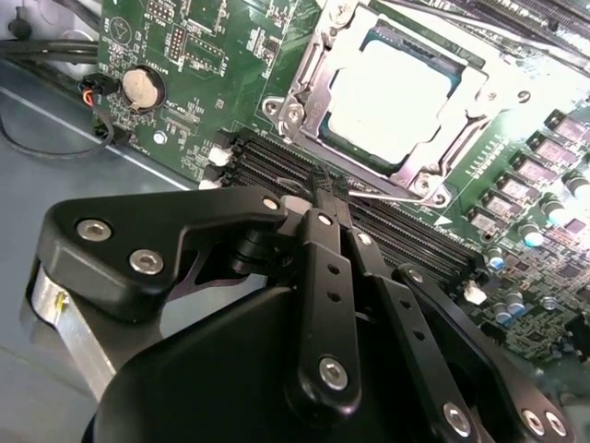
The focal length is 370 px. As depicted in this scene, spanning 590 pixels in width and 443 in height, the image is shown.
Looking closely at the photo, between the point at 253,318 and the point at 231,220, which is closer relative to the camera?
the point at 253,318

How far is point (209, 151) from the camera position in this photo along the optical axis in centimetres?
20.2

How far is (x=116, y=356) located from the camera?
64 millimetres

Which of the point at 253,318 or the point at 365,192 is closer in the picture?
the point at 253,318

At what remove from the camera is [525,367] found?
214 mm

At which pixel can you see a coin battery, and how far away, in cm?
[141,88], 18.6 cm

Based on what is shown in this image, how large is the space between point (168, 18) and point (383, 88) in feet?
0.347

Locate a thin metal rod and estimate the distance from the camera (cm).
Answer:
(392,196), 18.1 cm

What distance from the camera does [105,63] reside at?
192 mm

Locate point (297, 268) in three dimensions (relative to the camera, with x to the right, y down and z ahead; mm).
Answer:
(1, 13, 96)

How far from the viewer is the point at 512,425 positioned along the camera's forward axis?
2.97 inches

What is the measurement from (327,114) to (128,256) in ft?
0.397

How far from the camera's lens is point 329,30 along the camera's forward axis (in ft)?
0.493

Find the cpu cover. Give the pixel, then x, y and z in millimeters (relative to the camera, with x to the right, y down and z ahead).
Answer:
[442, 138], at (65, -35, 160)

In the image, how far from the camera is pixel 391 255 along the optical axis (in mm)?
202

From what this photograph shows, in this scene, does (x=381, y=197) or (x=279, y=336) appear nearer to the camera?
(x=279, y=336)

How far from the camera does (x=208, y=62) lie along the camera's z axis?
176 millimetres

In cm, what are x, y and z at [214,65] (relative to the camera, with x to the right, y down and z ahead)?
(-3.8, -7.4, 17.7)

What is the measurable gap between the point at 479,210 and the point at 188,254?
0.141 m

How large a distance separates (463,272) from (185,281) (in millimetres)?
152
